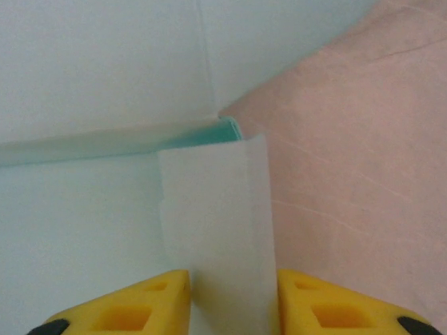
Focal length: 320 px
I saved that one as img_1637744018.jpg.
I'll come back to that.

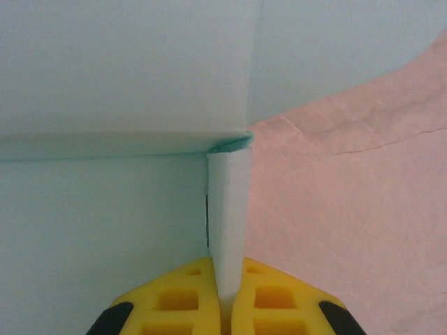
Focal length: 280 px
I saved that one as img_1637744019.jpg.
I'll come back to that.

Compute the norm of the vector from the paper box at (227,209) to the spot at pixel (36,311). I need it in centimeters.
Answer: ~7.1 cm
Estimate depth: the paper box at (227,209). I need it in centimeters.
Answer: ~6.8 cm
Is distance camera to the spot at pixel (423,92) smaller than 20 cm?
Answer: Yep
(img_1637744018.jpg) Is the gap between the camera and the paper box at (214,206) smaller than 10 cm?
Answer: Yep
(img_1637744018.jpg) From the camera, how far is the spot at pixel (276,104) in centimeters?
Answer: ~11.3 cm
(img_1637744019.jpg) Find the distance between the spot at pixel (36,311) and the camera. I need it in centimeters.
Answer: ~8.5 cm
